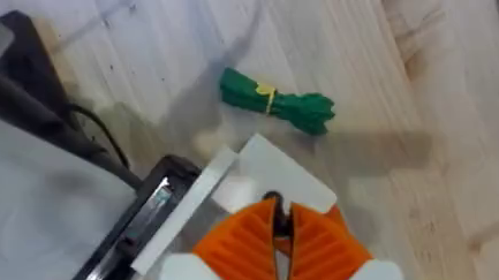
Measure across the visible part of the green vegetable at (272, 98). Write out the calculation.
Real size ≈ 10.1 cm
Endpoints: (219, 79), (330, 119)
Size in the image = √((330 − 219)² + (119 − 79)²) = 118 px
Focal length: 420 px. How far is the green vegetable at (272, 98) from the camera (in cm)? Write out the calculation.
Depth = focal length × real size / size in the image = 420 × 10.1 / 118 = 35.9 cm
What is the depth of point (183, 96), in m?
0.38
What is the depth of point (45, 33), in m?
0.38
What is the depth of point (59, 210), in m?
0.17
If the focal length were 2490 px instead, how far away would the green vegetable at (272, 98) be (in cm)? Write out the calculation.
Depth = focal length × real size / size in the image = 2490 × 10.1 / 118 = 213.1 cm
